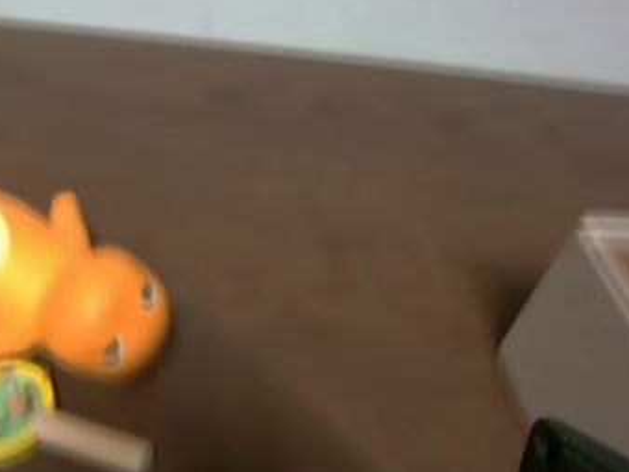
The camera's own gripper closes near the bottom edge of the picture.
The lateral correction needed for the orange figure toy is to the left.
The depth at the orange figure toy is 11.2 in.
